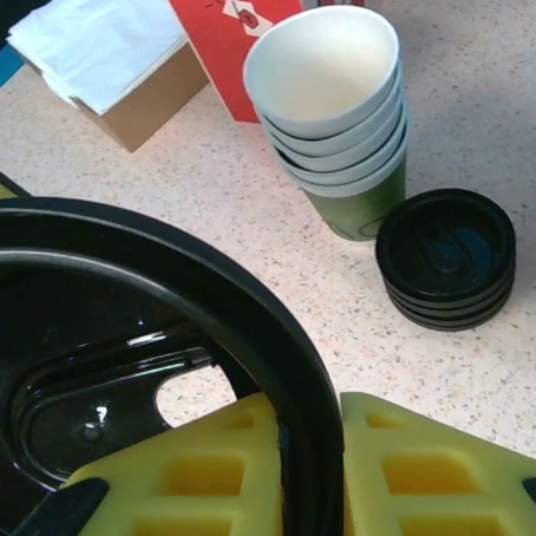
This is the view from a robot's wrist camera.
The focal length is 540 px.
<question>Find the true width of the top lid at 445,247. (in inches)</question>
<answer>3.4 in</answer>
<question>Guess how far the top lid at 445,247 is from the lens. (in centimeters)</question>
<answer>37.0 cm</answer>
